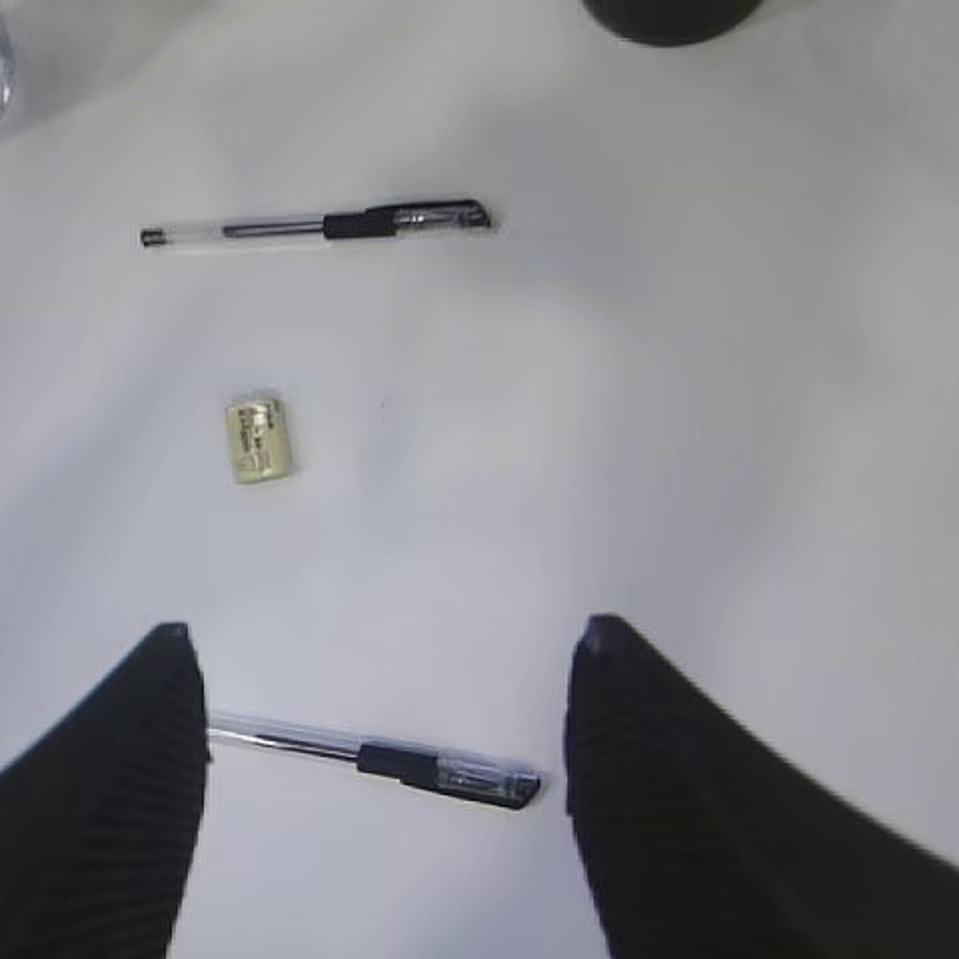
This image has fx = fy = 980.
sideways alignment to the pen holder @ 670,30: right: 5 in
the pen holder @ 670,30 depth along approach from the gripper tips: 12 in
